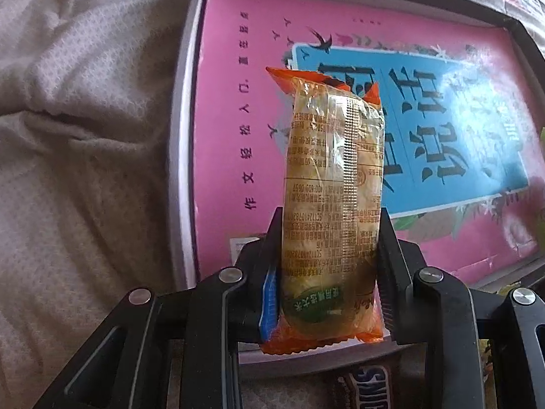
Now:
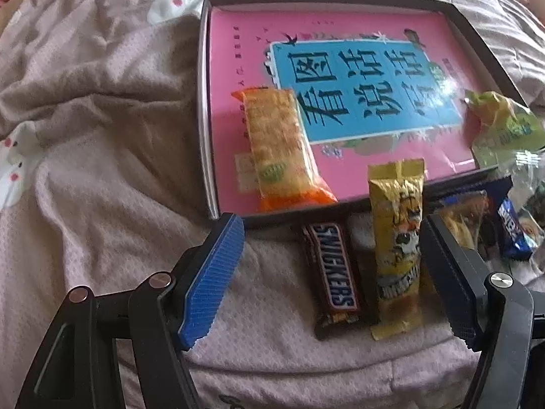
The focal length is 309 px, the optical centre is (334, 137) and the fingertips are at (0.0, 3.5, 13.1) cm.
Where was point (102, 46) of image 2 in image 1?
[49, 30]
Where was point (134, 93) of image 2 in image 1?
[78, 117]
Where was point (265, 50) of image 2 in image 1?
[284, 54]
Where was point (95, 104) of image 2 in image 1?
[26, 128]
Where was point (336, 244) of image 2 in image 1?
[381, 392]
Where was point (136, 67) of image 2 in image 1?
[81, 75]
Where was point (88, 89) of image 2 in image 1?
[16, 103]
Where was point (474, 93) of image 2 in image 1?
[540, 144]
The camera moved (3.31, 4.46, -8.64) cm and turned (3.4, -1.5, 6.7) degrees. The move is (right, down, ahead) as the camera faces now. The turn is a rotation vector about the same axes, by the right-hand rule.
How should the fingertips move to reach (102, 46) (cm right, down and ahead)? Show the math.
Same point in image 1: (49, 30)
Lens distortion: too large to triangulate
Depth ≈ 21.3 cm
Right of the camera ≈ -21.0 cm
Down from the camera ≈ -8.3 cm
From the fingertips = (right, down, depth) − fingertips = (-21.0, -8.3, 21.3) − (0.0, 3.5, 13.1) = (-21.0, -11.8, 8.2) cm
Between the fingers? no
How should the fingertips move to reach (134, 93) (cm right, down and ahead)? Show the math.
Same point in image 1: (78, 117)
Lens distortion: too large to triangulate
Depth ≈ 19.7 cm
Right of the camera ≈ -15.2 cm
Down from the camera ≈ -3.4 cm
From the fingertips = (right, down, depth) − fingertips = (-15.2, -3.4, 19.7) − (0.0, 3.5, 13.1) = (-15.2, -6.9, 6.6) cm
Between the fingers? no
